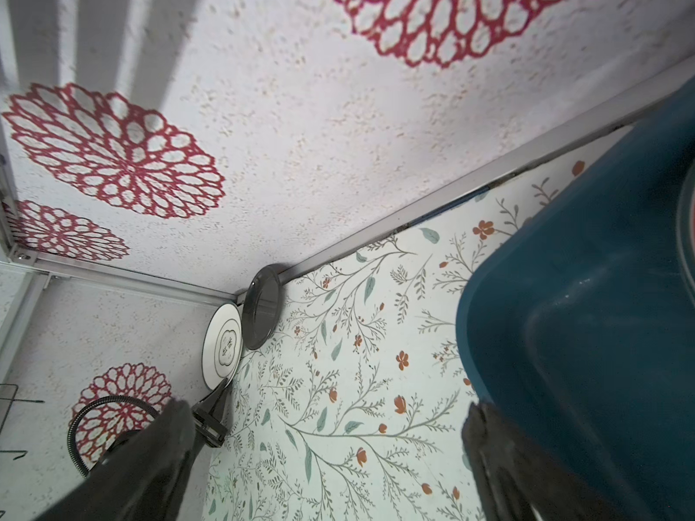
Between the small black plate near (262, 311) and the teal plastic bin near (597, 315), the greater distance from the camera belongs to the small black plate.
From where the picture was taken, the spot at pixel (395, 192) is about 0.374 metres away.
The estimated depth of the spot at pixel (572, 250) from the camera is 0.194 metres.
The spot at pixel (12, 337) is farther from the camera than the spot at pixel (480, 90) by 0.217 metres.
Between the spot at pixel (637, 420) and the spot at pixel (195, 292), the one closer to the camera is the spot at pixel (637, 420).
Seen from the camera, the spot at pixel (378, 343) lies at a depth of 0.340 metres.
